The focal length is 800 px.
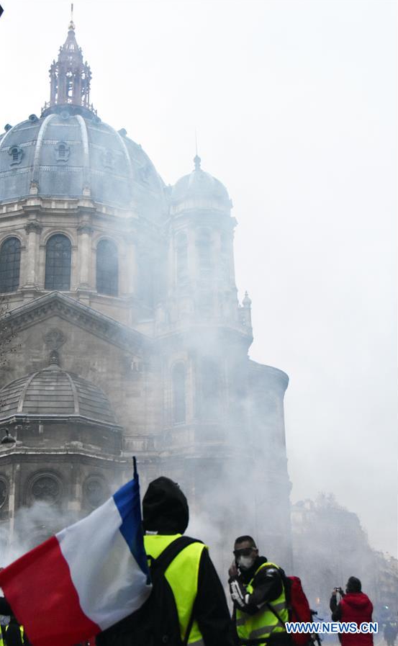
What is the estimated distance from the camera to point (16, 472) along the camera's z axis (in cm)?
2735

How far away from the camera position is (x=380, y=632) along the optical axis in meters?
48.2

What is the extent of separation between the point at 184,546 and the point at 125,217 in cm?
3968

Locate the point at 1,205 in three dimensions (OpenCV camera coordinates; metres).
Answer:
(-10.51, -6.23, 42.75)

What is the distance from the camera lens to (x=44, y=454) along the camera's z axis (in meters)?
27.8

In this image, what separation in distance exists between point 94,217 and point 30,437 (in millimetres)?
16695

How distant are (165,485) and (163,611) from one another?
2.10ft

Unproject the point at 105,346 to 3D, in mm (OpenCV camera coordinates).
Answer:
(-3782, 931, 32532)

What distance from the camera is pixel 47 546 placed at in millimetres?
4141

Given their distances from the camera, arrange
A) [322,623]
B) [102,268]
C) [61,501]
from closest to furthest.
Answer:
1. [322,623]
2. [61,501]
3. [102,268]

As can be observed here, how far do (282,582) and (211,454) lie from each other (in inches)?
909

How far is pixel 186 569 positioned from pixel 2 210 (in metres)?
40.6

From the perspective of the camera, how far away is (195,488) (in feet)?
95.2

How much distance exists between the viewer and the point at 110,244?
42.1 meters

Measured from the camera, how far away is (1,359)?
3053 cm

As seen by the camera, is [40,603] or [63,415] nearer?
[40,603]

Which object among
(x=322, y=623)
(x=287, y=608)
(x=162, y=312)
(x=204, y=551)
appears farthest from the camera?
(x=162, y=312)

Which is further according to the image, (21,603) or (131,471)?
(131,471)

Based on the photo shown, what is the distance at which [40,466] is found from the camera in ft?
90.7

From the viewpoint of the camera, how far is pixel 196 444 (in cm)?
2950

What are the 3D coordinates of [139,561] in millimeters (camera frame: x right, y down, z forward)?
(-290, 1155, 3901)

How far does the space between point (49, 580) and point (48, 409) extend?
84.2ft

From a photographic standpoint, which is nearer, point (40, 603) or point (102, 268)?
point (40, 603)
